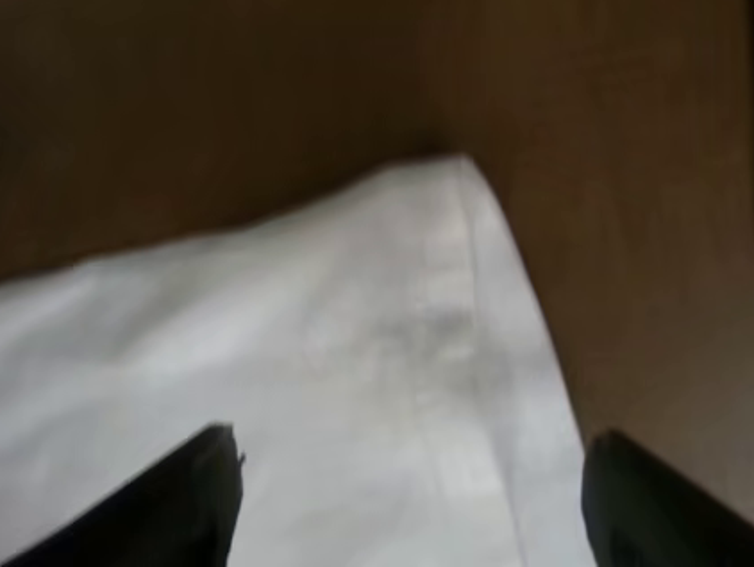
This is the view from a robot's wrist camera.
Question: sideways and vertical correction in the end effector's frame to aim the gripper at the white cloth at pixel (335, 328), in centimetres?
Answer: 2.4 left, 2.7 down

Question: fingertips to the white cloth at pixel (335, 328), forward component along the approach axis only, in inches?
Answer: 3.2

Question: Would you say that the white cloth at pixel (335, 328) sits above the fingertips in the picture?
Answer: yes

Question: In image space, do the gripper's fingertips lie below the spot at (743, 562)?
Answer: no

